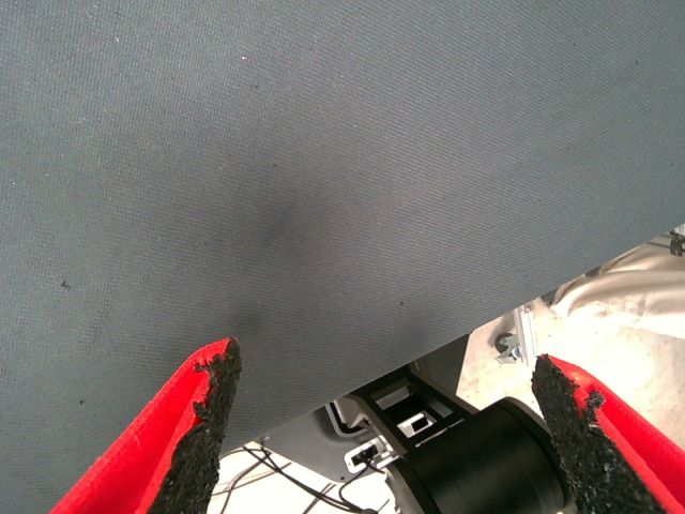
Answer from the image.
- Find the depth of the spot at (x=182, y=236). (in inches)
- Somewhere near 5.1 in.
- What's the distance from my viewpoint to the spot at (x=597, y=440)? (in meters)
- About 0.072 m from the camera.
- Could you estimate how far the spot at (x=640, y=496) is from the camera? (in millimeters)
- 62 mm.
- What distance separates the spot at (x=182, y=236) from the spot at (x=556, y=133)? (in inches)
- About 5.8 in.
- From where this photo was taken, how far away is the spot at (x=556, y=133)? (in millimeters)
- Roughly 168 mm.
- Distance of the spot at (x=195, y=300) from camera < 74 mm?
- no
